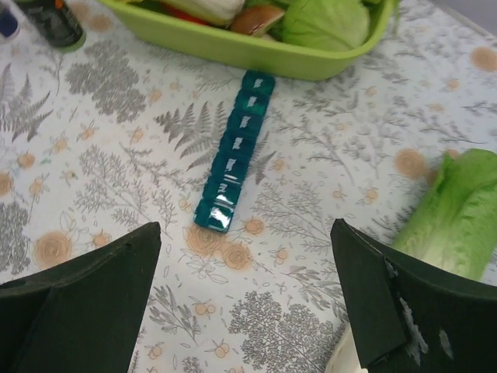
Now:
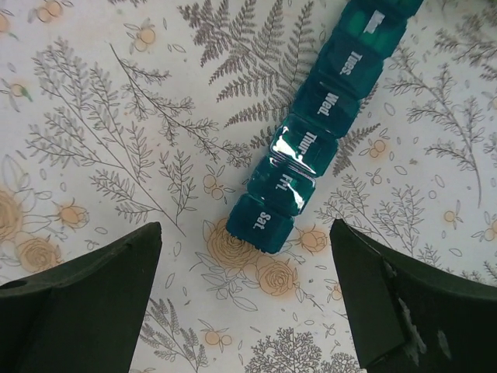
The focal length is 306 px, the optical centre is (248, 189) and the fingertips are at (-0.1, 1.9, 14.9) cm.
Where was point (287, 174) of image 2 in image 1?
[222, 183]
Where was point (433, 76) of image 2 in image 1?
[299, 121]
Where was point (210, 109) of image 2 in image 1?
[177, 163]
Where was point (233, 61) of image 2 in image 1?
[186, 136]
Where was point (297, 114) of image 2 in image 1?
[221, 152]
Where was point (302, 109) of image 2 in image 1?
[223, 148]
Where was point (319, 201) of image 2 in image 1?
[251, 201]
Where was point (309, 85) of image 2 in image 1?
[225, 136]
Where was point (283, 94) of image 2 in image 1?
[216, 147]
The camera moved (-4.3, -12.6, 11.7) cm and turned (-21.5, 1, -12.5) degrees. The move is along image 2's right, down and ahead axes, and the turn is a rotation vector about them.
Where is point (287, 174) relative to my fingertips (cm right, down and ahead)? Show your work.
Same point in image 1: (222, 183)
Lens distortion: small
With the camera's turn undone = (222, 183) rotated by (21.5, -1, 12.5) degrees = (230, 55)
Disparity in y = 55 - 174 = -119 px
Pixels from centre = 55 - 189 = -134 px
Depth = (focal length * move down - pixels from centre * move ahead) / disparity = (306 * (-12.6) - (-134) * 11.7) / (-119) = (-3855.6 - (-1567.8)) / (-119) = -2287.8 / (-119) = 19.2 cm
Right of the camera = (x - centre x) * depth / focal length = (287 - 248) * 19.2 / 306 = 2.4 cm
Down from the camera = (y - centre y) * depth / focal length = (174 - 189) * 19.2 / 306 = -0.9 cm
From the fingertips = (right, down, depth) - fingertips = (2.4, -0.9, 19.2) - (-0.1, 1.9, 14.9) = (2.5, -2.8, 4.3) cm
Between the fingers? no
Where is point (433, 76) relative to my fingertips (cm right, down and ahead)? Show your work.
Same point in image 1: (299, 121)
Lens distortion: small
With the camera's turn undone = (299, 121) rotated by (21.5, -1, 12.5) degrees = (331, 0)
Disparity in x = 331 - 433 = -102 px
Pixels from centre = 331 - 248 = 83 px
Depth = (focal length * move right - pixels from centre * move ahead) / disparity = (306 * (-4.3) - 83 * 11.7) / (-102) = (-1315.8 - 971.1) / (-102) = -2286.9 / (-102) = 22.4 cm
Right of the camera ≈ 13.7 cm
Down from the camera ≈ -8.4 cm
From the fingertips = (right, down, depth) - fingertips = (13.7, -8.4, 22.4) - (-0.1, 1.9, 14.9) = (13.8, -10.3, 7.5) cm
Between the fingers? no
